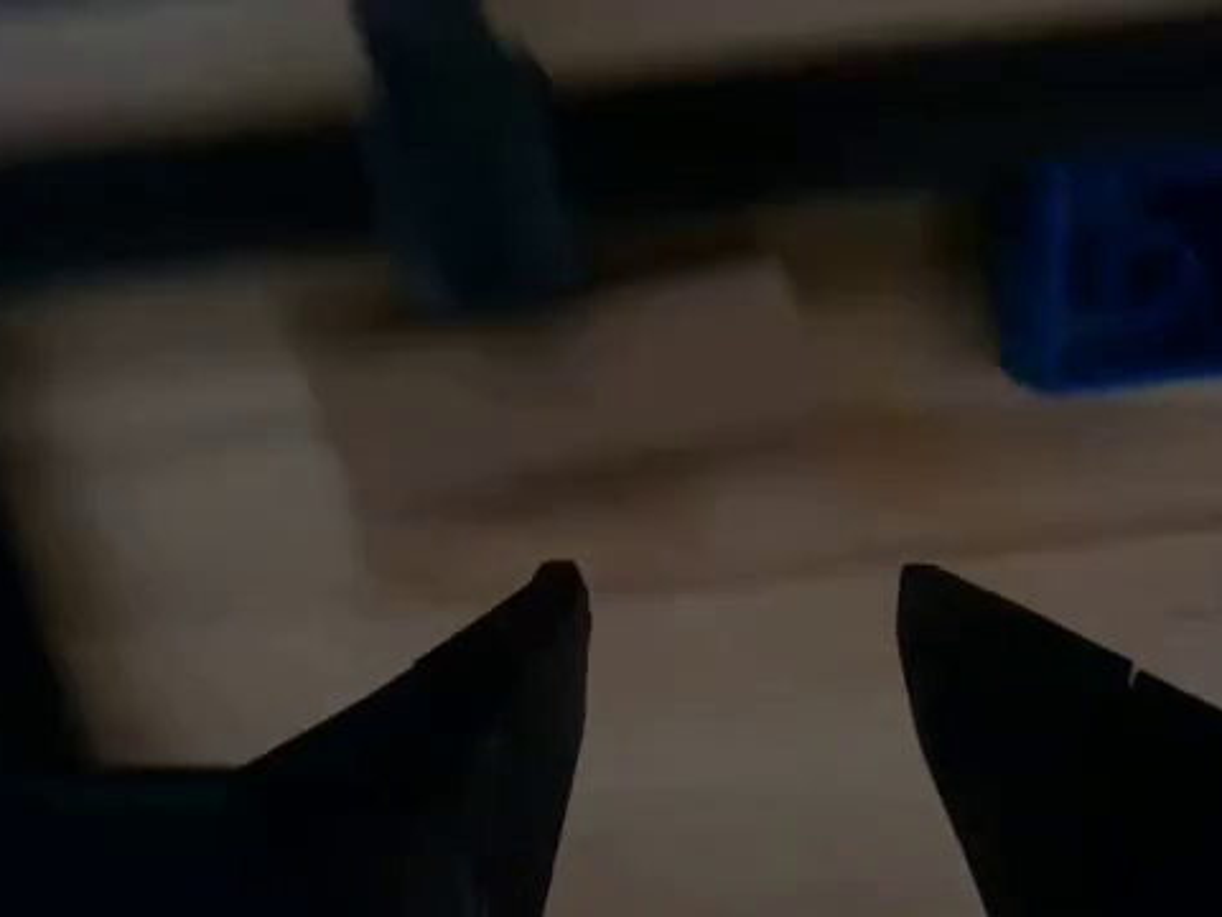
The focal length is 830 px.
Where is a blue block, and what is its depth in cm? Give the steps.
Pixel: (1134, 263)
Edges: (1129, 152), (1145, 386)
Span in the image = √((1145 − 1129)² + (386 − 152)²) = 235 px
Real span ≈ 3.3 cm
Distance = focal length × real span ÷ span in the image = 830 × 3.3 ÷ 235 = 11.7 cm
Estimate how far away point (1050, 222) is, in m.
0.116
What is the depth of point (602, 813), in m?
0.165
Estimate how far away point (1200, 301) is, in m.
0.119
